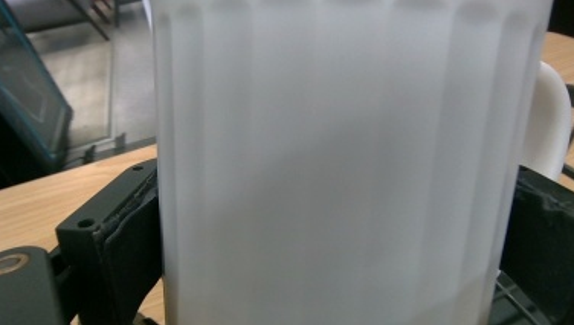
I'd like the distance from the camera to pixel x=22, y=81. Measure in mm.
Answer:
It's 1283 mm away.
Of the mug @ x=345, y=168 and pixel x=5, y=113, which has the smaller depth?
Answer:
The mug @ x=345, y=168, I think.
Tell me the distance from the camera to pixel x=23, y=9. Measure in mm.
Answer:
About 2126 mm from the camera.
What distance is there between pixel x=5, y=113 and the mug @ x=345, y=168? Measure in mm.
Answer:
That's roughly 1398 mm.
For pixel x=69, y=54 and pixel x=60, y=182, how much farther from the camera is the first? Measure in mm.
Answer:
2119 mm farther.
Can you tell how far pixel x=202, y=231 is from the camera? Measure in mm.
Answer:
That's 60 mm.
Depth reading at pixel x=41, y=258? Measure in mm.
Answer:
I'd estimate 61 mm.
Please estimate how far pixel x=60, y=182 lies from pixel x=22, y=81. Measure in mm.
Answer:
Best guess: 1302 mm.
